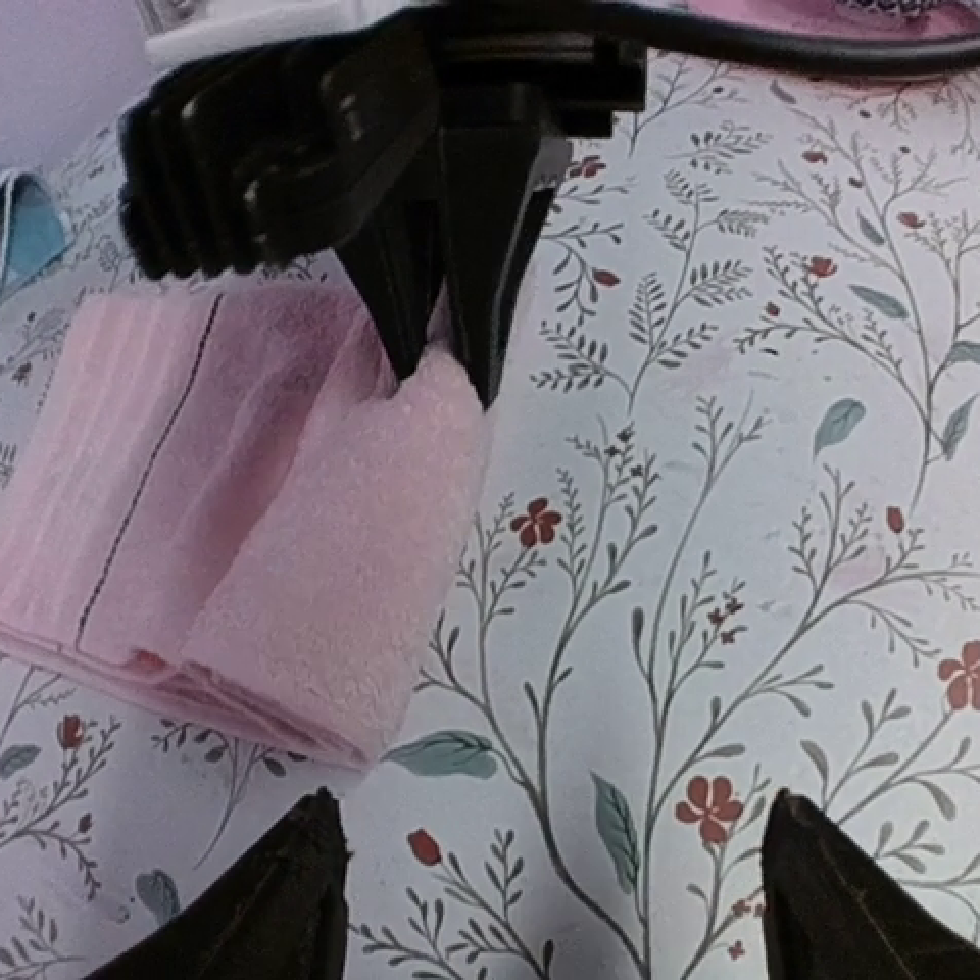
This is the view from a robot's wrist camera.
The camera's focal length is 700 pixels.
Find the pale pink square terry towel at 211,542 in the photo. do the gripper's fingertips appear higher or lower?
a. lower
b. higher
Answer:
a. lower
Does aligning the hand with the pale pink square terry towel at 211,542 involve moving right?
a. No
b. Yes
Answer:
a. No
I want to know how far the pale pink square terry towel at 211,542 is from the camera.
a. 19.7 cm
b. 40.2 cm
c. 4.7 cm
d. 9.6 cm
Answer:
a. 19.7 cm
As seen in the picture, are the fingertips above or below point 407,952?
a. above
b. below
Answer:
a. above
